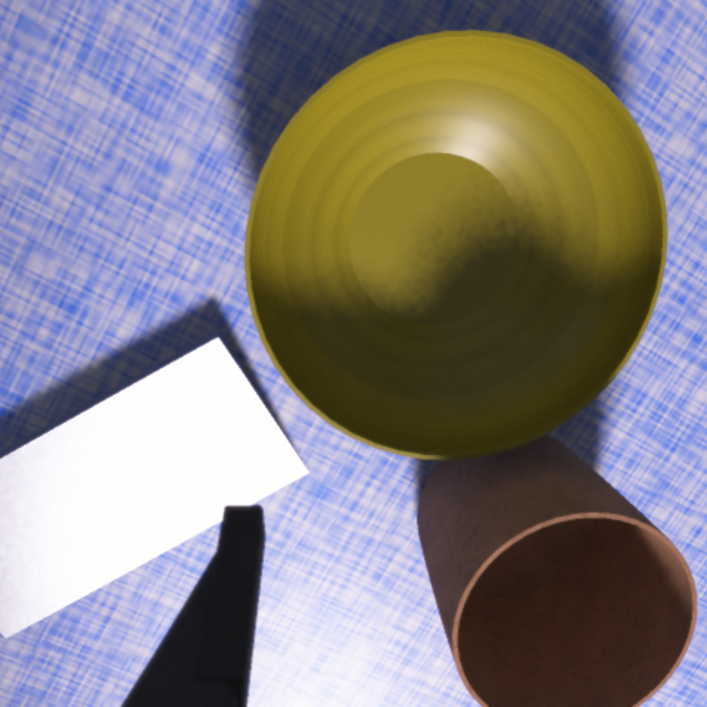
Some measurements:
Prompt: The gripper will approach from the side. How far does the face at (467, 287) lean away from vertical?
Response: 90°

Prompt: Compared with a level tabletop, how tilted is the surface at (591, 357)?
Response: 66°

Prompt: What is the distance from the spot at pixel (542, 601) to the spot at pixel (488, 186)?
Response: 5 inches

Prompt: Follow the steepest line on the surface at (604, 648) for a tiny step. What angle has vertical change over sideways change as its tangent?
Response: 88°

